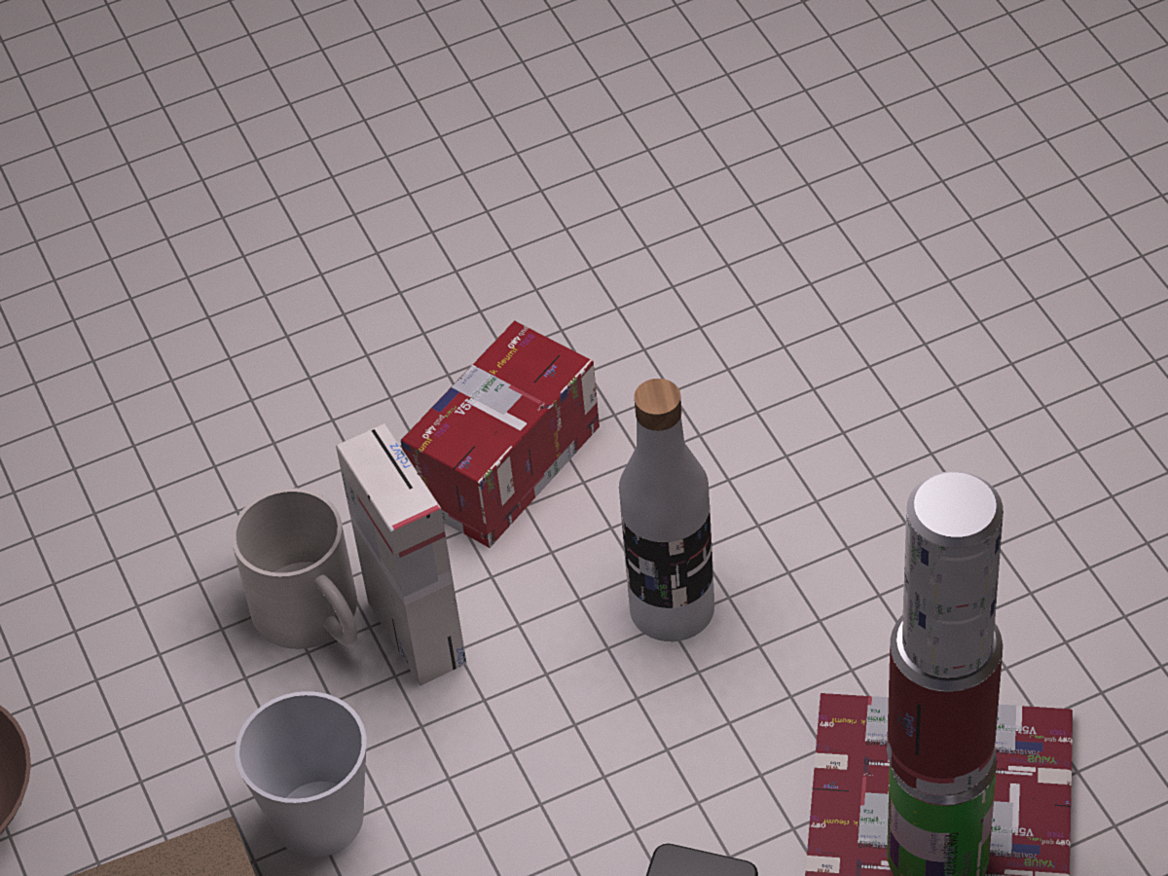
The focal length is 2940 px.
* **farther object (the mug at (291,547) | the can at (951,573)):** mug
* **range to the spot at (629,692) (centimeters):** 202
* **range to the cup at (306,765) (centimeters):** 198
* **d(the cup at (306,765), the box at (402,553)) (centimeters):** 17
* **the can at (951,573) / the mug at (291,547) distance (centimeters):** 62
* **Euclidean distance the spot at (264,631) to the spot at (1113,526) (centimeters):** 60
